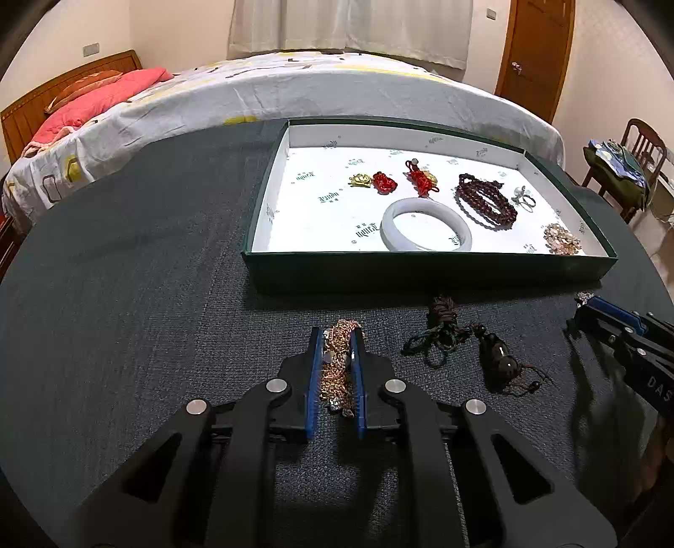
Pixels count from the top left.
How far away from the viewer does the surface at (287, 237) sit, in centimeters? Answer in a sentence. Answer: The surface at (287, 237) sits 17.7 cm from the camera.
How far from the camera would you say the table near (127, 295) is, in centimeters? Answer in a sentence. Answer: The table near (127, 295) has a depth from the camera of 13.9 cm.
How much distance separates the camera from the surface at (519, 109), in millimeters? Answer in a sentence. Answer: From where the picture was taken, the surface at (519, 109) is about 417 mm away.
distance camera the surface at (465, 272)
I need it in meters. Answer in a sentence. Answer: The surface at (465, 272) appears at a camera distance of 0.137 m.
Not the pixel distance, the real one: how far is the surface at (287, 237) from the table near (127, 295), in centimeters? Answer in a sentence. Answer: The actual distance between the surface at (287, 237) and the table near (127, 295) is close to 12.7 cm.
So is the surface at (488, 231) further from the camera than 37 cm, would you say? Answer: no
